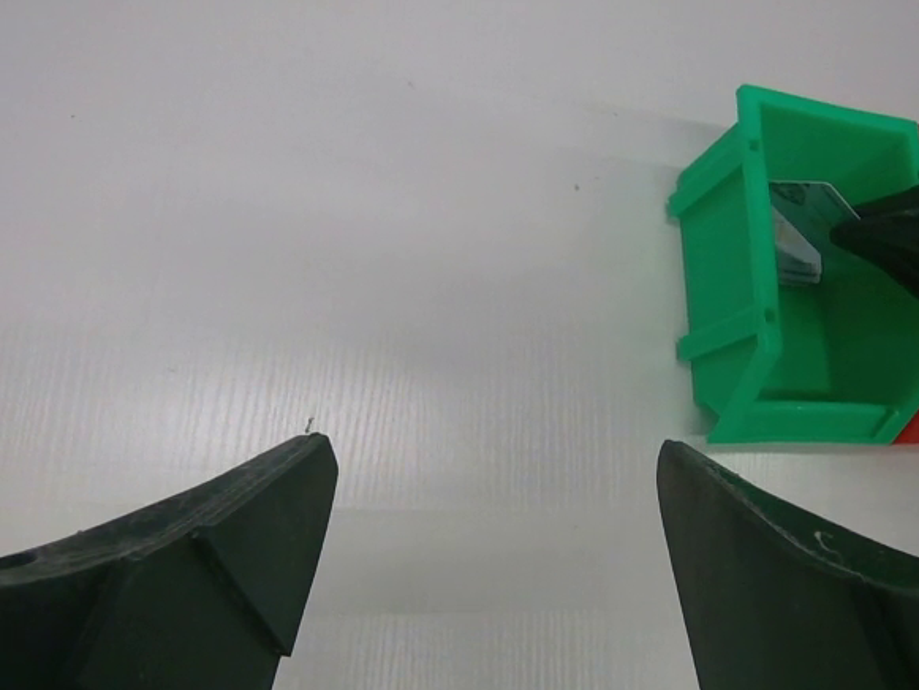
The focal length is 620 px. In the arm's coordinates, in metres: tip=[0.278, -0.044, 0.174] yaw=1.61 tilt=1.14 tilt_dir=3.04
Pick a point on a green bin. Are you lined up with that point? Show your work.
Green bin: at (839, 358)
Where the gripper would land if lowered vertically: (408, 484)
Offset right in the image ≈ 0.257 m
Offset up in the image ≈ 0.080 m
Image right, in the arm's axes = (cos(yaw), sin(yaw)) = (cos(1.61), sin(1.61)) = (-0.039, 0.999)
Image up, in the arm's axes = (-sin(yaw), cos(yaw)) = (-0.999, -0.039)
Move = offset right × image right + offset up × image up = 0.257 × (-0.039, 0.999) + 0.080 × (-0.999, -0.039) = (-0.090, 0.254) m
New position = tip + move = (0.278, -0.044) + (-0.090, 0.254) = (0.188, 0.210) m
Length of the move = √((-0.090)² + 0.254²) = 0.269 m
Lined up (within 0.02 m)? 0.269 ≥ 0.02, so no
